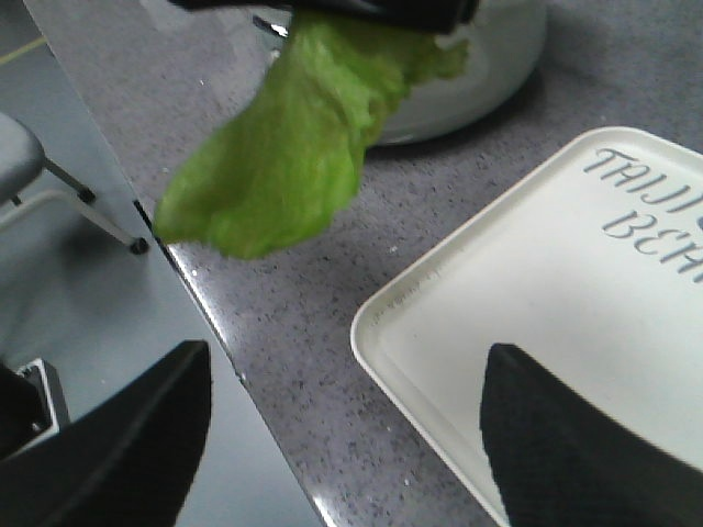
The left/right displacement of the tray at [577, 269] relative to the tool tip is 15 centimeters to the right.
Distance from the claw tips to the lettuce leaf at [265, 183] is estimated at 7 centimeters.
